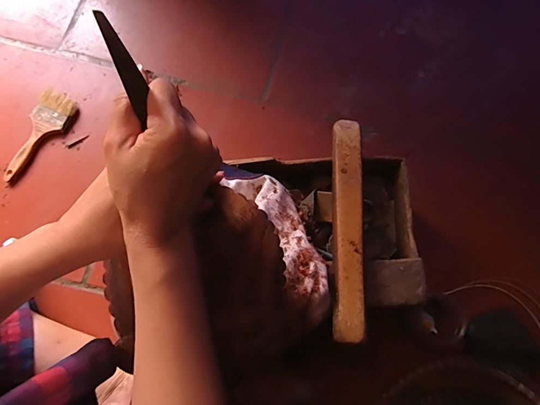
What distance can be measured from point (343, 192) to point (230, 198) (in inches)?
7.38

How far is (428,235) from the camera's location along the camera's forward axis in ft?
2.617

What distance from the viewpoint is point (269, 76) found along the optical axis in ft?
2.186

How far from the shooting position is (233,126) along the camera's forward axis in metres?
0.642

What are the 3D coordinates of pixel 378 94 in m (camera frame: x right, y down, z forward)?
(0.220, -0.219, 0.687)

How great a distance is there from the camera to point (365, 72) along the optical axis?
0.694 m

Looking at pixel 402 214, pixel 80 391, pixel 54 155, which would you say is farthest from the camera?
pixel 54 155

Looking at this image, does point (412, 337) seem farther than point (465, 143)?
No

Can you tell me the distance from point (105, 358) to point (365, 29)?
0.728 m

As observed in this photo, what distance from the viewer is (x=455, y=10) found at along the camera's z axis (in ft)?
2.451

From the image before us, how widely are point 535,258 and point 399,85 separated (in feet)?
1.390

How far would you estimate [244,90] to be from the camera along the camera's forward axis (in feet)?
2.164

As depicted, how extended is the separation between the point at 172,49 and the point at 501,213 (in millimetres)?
761

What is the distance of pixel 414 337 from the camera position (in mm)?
527

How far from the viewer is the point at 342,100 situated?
67.9 centimetres

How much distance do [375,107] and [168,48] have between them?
16.90 inches

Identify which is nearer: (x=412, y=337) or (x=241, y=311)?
(x=241, y=311)

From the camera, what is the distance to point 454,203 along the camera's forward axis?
0.789 m

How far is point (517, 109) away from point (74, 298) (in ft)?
3.216

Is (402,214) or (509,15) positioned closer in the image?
(402,214)

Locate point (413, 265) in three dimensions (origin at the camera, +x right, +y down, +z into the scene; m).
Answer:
(0.195, 0.085, 0.460)

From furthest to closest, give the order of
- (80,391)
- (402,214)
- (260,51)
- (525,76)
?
(525,76)
(260,51)
(402,214)
(80,391)

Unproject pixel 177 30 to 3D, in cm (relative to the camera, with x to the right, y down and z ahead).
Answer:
(-18.8, -34.8, 68.9)
